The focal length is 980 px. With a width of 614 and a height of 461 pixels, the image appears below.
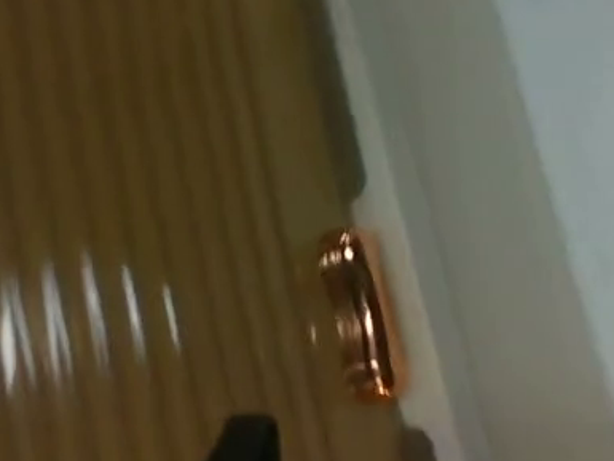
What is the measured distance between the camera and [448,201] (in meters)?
0.319

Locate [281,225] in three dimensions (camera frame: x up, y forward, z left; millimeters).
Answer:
(1, 249, 7)

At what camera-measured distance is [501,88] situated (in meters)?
0.368

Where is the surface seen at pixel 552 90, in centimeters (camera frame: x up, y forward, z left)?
(5.1, 35.5, -8.9)

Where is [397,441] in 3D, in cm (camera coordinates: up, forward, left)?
(-5.3, 24.9, -2.3)

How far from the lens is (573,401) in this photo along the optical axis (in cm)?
35.0

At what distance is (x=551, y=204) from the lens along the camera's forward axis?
1.168 ft

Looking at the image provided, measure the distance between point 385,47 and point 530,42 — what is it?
8.4 cm

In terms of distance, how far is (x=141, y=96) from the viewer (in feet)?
0.813

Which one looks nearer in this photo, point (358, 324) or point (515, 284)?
point (358, 324)

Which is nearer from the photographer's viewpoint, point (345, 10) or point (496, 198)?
point (345, 10)

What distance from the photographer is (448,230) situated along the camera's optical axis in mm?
313

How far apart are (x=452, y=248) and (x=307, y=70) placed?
0.270 feet

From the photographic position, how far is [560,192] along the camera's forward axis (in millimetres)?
353

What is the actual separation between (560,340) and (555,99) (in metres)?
0.087

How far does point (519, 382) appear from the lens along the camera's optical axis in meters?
0.325

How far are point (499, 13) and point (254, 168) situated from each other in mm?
161

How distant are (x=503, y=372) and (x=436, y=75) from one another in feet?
0.344

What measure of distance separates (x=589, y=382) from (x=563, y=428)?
0.019m

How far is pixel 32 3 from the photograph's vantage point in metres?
0.248

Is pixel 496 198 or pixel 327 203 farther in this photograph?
pixel 496 198
